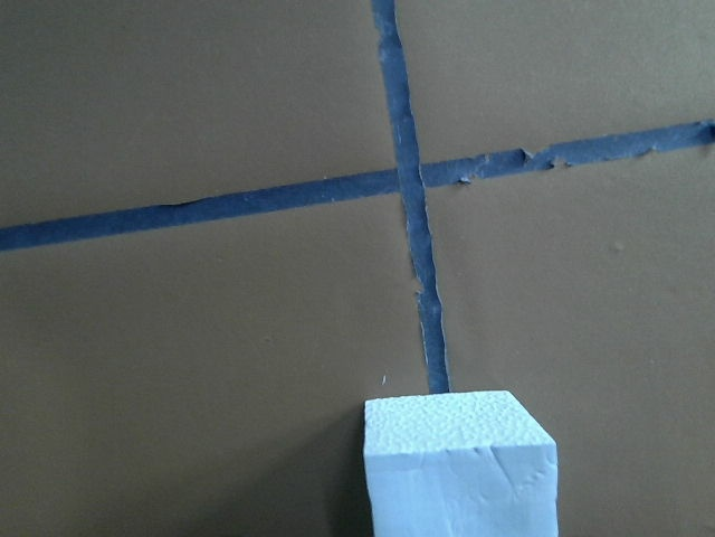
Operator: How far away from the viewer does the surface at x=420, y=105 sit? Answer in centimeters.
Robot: Approximately 21 cm.
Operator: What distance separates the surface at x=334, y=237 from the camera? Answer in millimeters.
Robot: Depth: 214 mm.
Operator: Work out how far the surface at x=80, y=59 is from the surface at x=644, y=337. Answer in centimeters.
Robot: Around 26 cm.
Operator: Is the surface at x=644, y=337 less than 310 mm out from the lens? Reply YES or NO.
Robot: YES.
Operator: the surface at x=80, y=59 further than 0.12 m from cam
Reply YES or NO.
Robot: YES.
